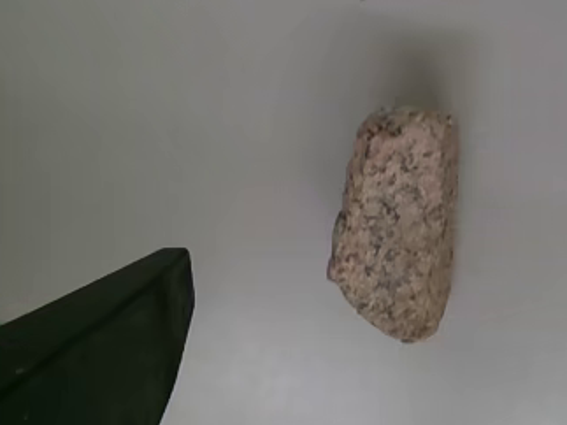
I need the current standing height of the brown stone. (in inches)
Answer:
Its top is 1.6 inches up.
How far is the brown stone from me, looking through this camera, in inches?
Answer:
Somewhere near 6.6 inches.
